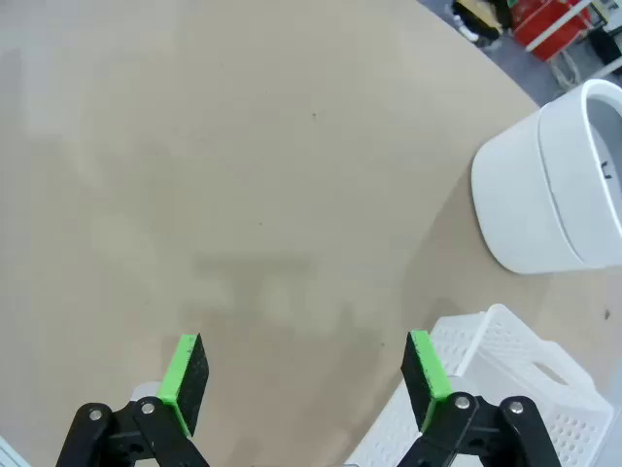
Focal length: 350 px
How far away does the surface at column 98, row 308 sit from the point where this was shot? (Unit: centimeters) 22 cm
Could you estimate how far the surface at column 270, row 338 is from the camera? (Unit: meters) 0.24 m
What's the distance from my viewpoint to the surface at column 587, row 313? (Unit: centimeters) 30 cm
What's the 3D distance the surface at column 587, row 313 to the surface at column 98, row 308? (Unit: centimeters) 47 cm
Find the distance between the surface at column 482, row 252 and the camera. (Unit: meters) 0.28 m
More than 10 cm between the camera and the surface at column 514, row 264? yes
